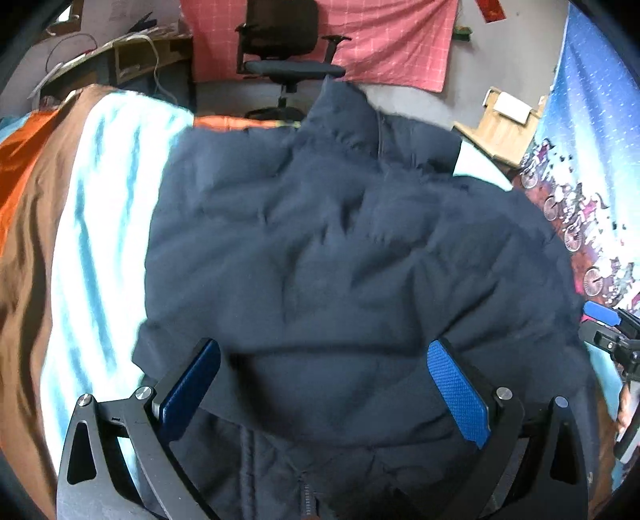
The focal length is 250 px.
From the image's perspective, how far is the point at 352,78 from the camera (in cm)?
130.9

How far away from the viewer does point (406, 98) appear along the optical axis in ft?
4.855

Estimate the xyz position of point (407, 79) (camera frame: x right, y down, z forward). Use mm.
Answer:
(643, -1435, 1347)

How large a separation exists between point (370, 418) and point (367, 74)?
74.81 inches

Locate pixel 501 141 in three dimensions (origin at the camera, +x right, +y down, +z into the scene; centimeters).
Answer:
(97.4, -70.2, 93.1)

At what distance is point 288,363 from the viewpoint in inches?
4.44

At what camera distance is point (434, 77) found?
1289 millimetres

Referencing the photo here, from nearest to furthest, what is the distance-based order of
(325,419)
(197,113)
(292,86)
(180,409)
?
1. (180,409)
2. (325,419)
3. (292,86)
4. (197,113)

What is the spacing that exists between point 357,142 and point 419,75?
6.098ft

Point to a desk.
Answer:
[132,60]

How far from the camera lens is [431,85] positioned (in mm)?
1355

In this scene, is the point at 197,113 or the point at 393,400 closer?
the point at 393,400

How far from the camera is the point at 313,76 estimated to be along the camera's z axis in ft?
2.897

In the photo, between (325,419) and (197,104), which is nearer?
(325,419)

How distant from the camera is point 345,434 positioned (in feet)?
0.329

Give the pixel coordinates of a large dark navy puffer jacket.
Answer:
(340, 256)

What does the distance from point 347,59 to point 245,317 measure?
70.60 inches

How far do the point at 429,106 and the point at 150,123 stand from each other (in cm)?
205.9

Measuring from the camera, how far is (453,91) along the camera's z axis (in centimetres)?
141.2

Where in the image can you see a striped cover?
(80, 224)
